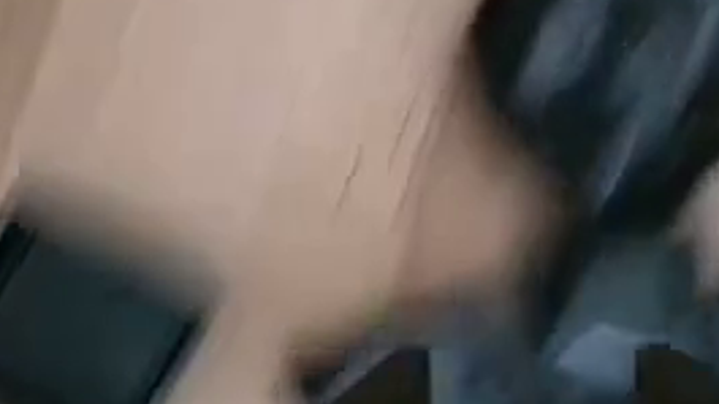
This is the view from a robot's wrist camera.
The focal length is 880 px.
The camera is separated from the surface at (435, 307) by 26 cm.
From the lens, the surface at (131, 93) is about 26 cm away.
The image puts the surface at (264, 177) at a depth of 26 cm.
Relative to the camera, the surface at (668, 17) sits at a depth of 24 cm.
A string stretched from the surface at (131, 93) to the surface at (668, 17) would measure 15 cm.
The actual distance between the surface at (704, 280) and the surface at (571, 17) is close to 9 cm.
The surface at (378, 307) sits 26 cm from the camera.
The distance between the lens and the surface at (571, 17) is 24 cm.
